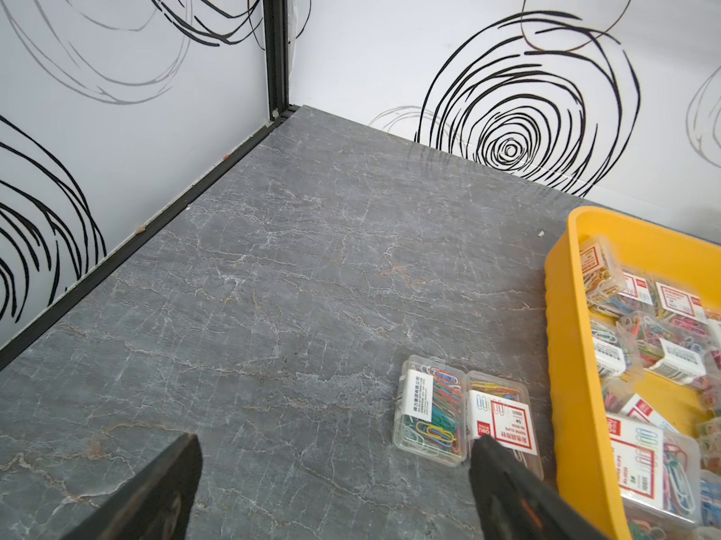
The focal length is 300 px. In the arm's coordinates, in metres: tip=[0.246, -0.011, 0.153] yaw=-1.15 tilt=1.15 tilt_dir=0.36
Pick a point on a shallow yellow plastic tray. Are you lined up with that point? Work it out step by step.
Shallow yellow plastic tray: pixel (583, 456)
Spot straight below the gripper: (306, 493)
Error right in the image ~ 0.181 m
Error up in the image ~ 0.017 m
Image right, in the arm's axes = (cos(yaw), sin(yaw)) = (cos(-1.15), sin(-1.15)) = (0.408, -0.913)
Image up, in the arm's axes = (-sin(yaw), cos(yaw)) = (0.913, 0.408)
Move = error right * image right + error up * image up = 0.181 * (0.408, -0.913) + 0.017 * (0.913, 0.408) = (0.089, -0.158) m
Target = tip + move = (0.246, -0.011) + (0.089, -0.158) = (0.335, -0.169) m
Distance to move = sqrt(0.089**2 + (-0.158)**2) = 0.181 m
Lined up (within 0.02 m)? 0.181 >= 0.02, so no
